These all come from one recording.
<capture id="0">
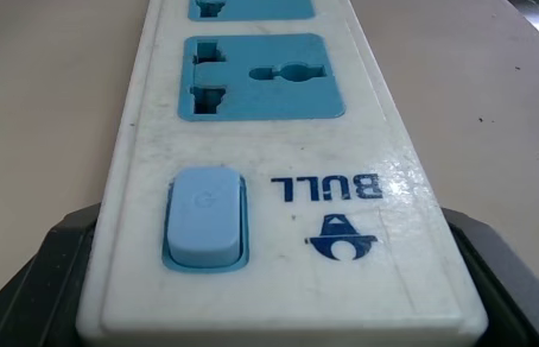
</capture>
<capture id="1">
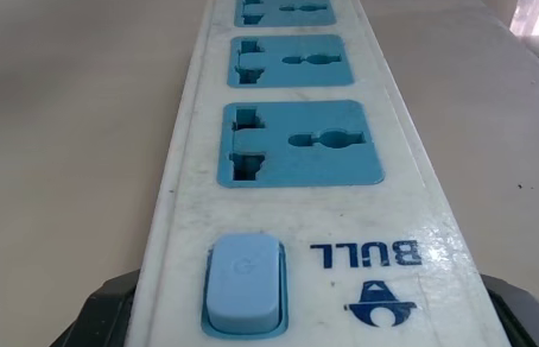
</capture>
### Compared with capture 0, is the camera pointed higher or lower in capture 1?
Higher

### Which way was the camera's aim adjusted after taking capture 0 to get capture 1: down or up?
Up

